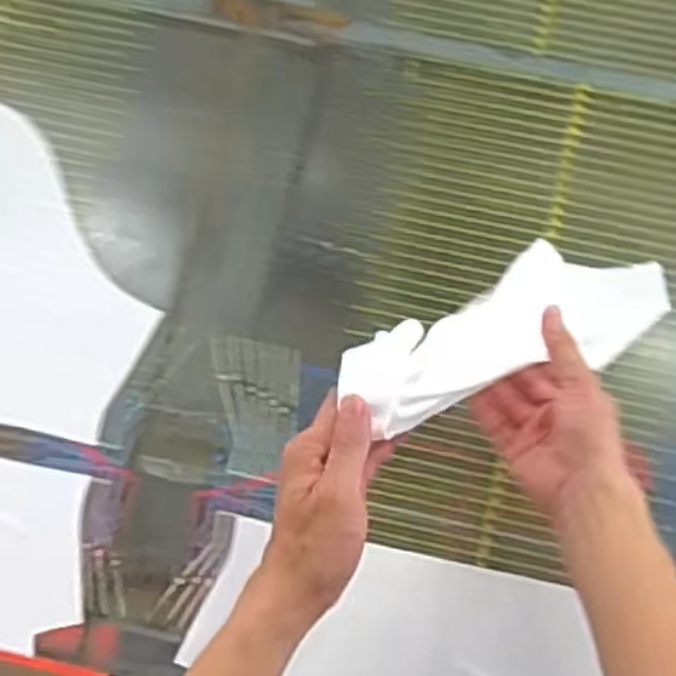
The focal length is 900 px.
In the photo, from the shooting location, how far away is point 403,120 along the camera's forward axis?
29.79 inches

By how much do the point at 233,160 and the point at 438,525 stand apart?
0.342 m

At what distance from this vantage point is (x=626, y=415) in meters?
0.662

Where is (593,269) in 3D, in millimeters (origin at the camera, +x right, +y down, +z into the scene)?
(202, -54, 688)

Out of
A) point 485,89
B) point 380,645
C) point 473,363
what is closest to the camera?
point 473,363

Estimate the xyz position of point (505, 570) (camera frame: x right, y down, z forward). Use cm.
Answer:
(12.7, 17.7, 66.0)

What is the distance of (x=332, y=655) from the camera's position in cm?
64.8

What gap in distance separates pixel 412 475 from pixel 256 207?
26.0 cm

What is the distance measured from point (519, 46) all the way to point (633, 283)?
223 millimetres

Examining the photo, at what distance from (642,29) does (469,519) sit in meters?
0.418

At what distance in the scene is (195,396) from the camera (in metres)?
0.742

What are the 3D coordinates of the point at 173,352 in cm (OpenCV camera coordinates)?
(-12.7, 1.3, 75.0)

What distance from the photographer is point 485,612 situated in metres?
0.654

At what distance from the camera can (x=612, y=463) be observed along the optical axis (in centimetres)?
53.7

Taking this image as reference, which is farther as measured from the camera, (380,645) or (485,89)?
(485,89)

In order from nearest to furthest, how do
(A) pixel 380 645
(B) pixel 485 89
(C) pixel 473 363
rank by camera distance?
1. (C) pixel 473 363
2. (A) pixel 380 645
3. (B) pixel 485 89

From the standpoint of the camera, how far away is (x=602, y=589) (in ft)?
1.664

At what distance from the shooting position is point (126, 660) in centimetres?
71.3

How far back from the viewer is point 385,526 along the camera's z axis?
67.1 cm

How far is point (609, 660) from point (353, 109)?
0.487 metres

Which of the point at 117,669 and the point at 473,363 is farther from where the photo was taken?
the point at 117,669

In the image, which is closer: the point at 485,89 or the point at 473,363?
the point at 473,363

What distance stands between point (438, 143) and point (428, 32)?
9.8 cm
